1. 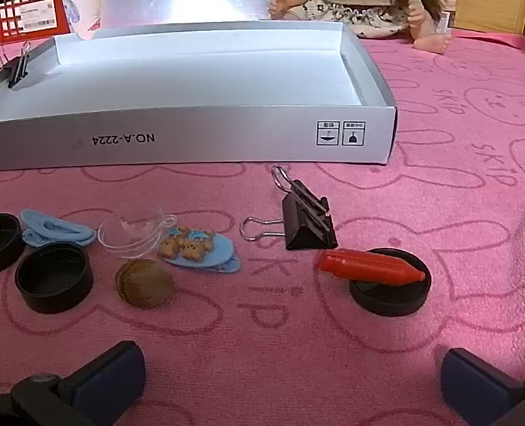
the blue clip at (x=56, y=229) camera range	204 mm
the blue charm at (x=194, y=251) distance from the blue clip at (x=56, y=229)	72 mm
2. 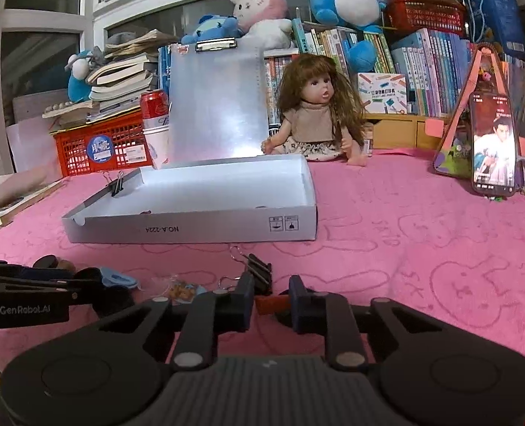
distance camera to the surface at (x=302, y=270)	222 mm
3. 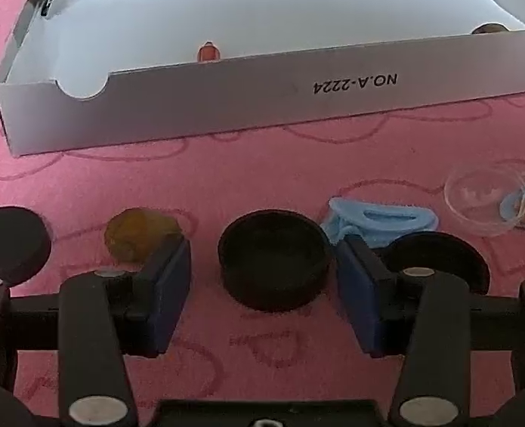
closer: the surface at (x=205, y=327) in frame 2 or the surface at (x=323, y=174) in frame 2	The surface at (x=205, y=327) in frame 2
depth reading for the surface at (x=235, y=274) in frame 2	222 mm
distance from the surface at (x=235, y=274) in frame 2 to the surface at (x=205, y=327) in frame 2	153 mm
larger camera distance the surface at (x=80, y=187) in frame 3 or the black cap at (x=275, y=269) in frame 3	The surface at (x=80, y=187) in frame 3
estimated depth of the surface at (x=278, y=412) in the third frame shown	66 mm
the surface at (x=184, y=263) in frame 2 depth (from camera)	243 mm
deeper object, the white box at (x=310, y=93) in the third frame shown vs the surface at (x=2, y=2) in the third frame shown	The surface at (x=2, y=2) in the third frame shown
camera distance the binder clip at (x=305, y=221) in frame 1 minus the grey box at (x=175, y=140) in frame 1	-54 mm
